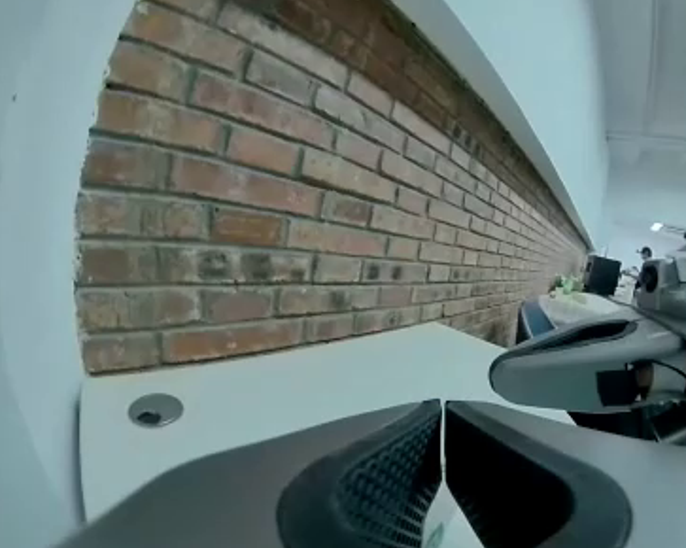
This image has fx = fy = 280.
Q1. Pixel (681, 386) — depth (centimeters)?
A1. Around 6.6 cm.

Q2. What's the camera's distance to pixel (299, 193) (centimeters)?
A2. Around 50.0 cm.

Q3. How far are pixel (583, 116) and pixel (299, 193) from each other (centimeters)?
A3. Around 189.2 cm.

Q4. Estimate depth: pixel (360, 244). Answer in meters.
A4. Around 0.609 m.

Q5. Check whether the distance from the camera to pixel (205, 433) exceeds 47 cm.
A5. Nope.

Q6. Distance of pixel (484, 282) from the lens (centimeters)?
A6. Around 104.9 cm.

